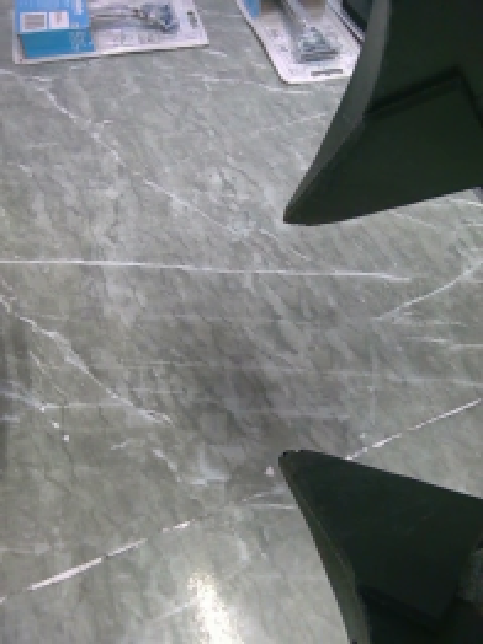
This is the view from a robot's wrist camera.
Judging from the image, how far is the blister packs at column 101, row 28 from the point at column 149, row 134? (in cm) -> 17.3 cm
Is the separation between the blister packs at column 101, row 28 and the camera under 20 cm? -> Nope
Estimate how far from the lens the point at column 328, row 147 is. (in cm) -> 9.9 cm
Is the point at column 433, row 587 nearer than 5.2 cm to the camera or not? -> Nope
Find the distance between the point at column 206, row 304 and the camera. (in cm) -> 27.6 cm
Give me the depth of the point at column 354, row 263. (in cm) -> 29.9 cm
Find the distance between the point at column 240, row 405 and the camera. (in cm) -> 24.5 cm
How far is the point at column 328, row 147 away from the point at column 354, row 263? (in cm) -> 20.9 cm
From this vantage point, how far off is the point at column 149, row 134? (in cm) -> 35.0 cm
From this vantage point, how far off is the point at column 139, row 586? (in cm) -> 20.0 cm
